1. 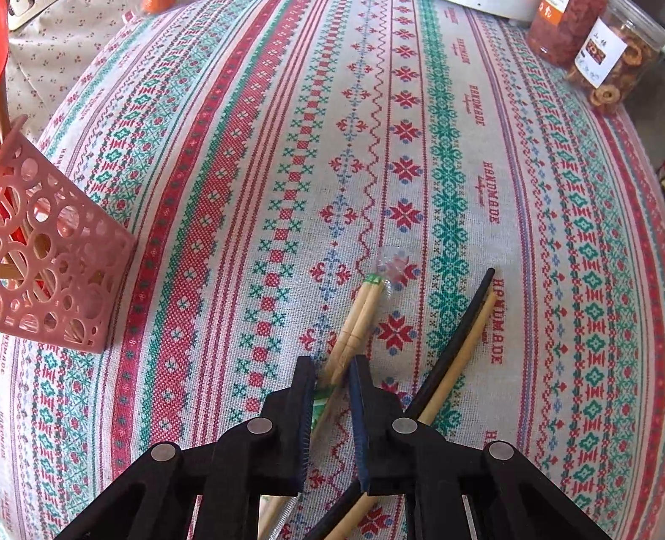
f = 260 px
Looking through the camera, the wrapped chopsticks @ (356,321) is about 5 inches away.
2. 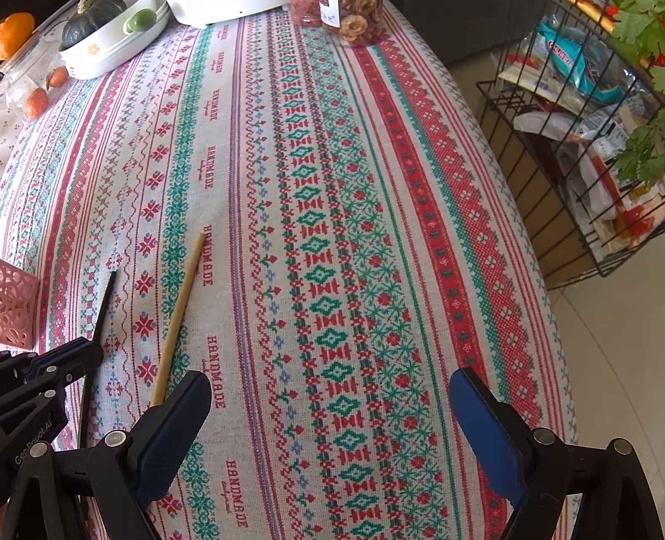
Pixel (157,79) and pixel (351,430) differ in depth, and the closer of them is pixel (351,430).
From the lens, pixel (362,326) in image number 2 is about 6 inches away.
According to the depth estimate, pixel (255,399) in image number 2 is 6 inches from the camera.
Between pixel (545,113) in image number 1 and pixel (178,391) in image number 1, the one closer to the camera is pixel (178,391) in image number 1.
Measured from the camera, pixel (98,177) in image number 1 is 6 inches away.
